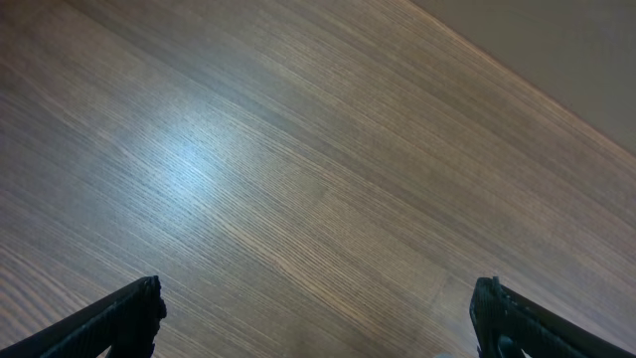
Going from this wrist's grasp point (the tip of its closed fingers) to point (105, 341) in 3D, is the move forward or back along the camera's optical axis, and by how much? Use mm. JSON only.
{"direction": "back", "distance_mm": 24}

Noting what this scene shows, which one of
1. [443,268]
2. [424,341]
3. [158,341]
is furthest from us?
[443,268]

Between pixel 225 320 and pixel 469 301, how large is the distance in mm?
258

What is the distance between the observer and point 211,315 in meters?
0.311

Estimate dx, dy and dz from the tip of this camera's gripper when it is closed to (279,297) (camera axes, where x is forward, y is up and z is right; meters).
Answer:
(0.228, -0.084, -0.038)

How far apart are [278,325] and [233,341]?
0.045 meters

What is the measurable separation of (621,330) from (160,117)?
1.880ft

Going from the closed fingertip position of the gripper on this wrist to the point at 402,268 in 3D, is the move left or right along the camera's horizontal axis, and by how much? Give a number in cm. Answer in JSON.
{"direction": "right", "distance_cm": 9.2}

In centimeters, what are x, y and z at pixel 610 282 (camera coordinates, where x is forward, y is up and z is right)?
(37.9, -12.2, 34.6)

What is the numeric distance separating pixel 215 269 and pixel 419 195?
237 millimetres

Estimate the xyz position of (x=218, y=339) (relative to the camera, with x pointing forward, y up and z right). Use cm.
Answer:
(30.6, -15.2, -9.6)

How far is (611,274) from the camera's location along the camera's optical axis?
1.254ft

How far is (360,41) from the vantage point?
414 mm

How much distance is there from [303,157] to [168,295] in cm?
19.5

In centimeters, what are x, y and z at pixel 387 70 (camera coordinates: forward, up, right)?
(40.9, 14.0, 8.6)

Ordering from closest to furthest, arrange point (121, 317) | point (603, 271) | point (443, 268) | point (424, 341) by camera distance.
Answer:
1. point (121, 317)
2. point (424, 341)
3. point (443, 268)
4. point (603, 271)

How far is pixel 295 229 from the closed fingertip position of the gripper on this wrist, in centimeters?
24.9

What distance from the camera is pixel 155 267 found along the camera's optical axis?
314 millimetres

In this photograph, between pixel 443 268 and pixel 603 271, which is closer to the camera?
pixel 443 268

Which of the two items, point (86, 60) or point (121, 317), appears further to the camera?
point (86, 60)

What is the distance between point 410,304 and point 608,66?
40.4 cm

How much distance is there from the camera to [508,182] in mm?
393

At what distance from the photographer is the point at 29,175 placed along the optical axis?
1.043 ft

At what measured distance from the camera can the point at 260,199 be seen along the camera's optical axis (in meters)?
0.345

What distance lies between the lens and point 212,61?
1.239 ft

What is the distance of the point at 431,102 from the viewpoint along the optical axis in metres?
0.406

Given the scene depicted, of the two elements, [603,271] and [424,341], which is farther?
[603,271]
